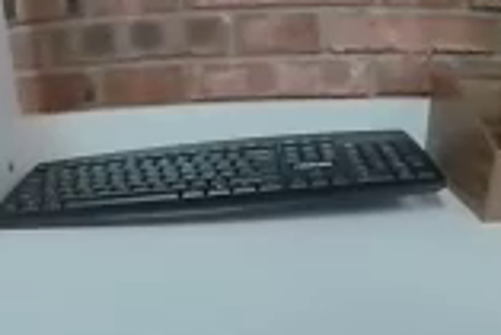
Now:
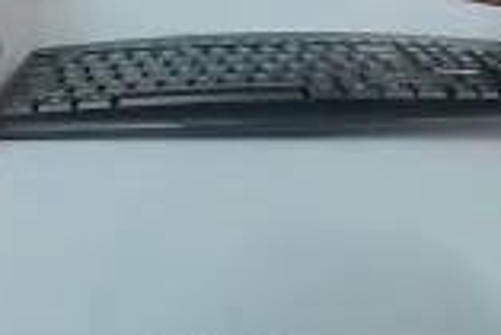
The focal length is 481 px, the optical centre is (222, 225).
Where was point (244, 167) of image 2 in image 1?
[128, 244]
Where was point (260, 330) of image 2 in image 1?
[76, 330]
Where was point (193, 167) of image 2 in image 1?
[98, 245]
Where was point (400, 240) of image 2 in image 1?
[190, 289]
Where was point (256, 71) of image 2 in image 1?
[161, 178]
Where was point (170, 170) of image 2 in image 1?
[84, 247]
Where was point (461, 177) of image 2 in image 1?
[277, 246]
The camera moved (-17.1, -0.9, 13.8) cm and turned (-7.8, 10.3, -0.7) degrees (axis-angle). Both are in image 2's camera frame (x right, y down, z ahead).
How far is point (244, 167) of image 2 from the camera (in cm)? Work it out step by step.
Match in image 1: (128, 244)
Lens distortion: small
Corrected for the turn = (128, 244) rotated by (7.8, -10.3, 0.7) degrees = (33, 176)
Disparity in x = 33 - 244 = -211 px
Pixels from centre = 33 - 222 = -189 px
Depth = (focal length * move right - pixels from centre * move ahead) / disparity = (481 * (-17.1) - (-189) * 13.8) / (-211) = (-8225.1 - (-2608.2)) / (-211) = -5616.9 / (-211) = 26.6 cm
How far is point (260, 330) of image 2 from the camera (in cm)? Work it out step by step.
Match in image 1: (76, 330)
Lens distortion: too large to triangulate
Depth ≈ 16.7 cm
